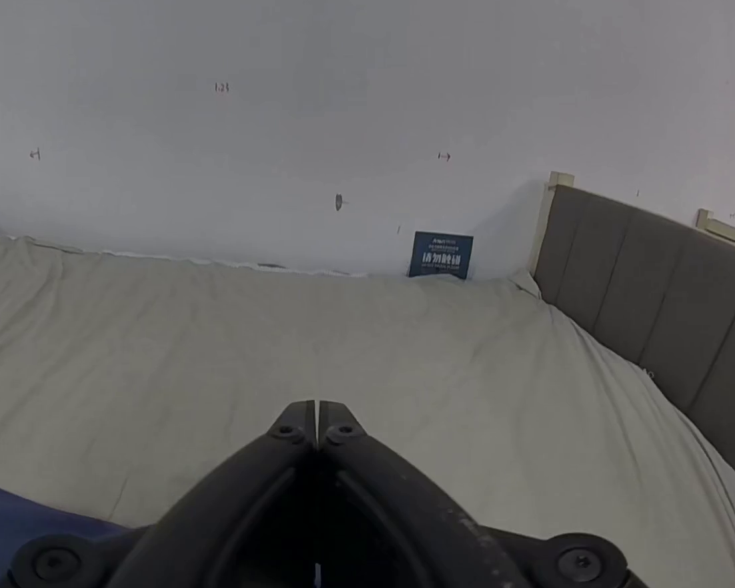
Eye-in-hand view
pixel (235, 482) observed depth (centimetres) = 7.2
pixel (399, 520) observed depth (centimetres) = 6.4
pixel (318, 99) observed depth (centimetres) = 86.8
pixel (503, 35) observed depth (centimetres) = 83.9
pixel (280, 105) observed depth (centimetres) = 86.2
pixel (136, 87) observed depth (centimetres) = 78.2
